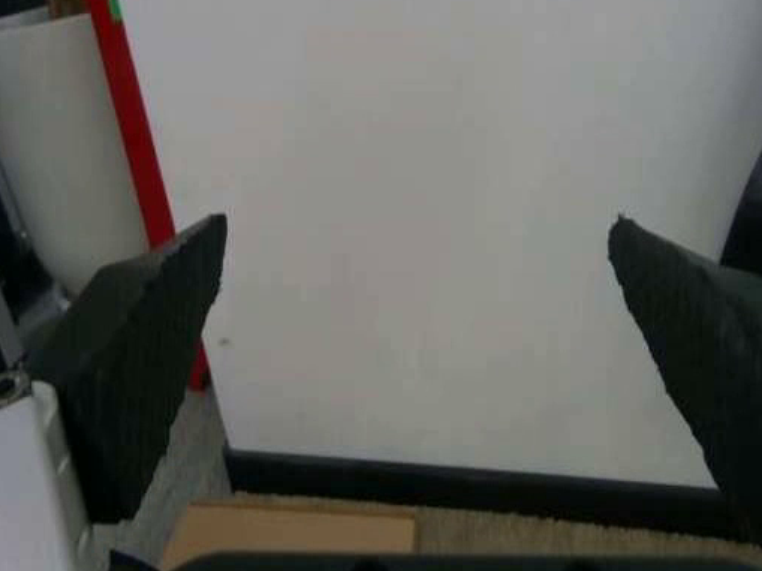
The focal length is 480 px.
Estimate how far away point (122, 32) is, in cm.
64.8
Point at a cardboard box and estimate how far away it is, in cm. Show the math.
Position in the image: (210, 528)
Opposite edges: (172, 538), (414, 519)
Span in pixels = sqrt((414 - 172)**2 + (538 - 519)**2) = 243 px
Real span ~ 29.5 cm
Depth = focal length * real span / span in pixels = 480 * 29.5 / 243 = 58.3 cm
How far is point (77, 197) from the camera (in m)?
0.787
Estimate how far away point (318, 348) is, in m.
0.583
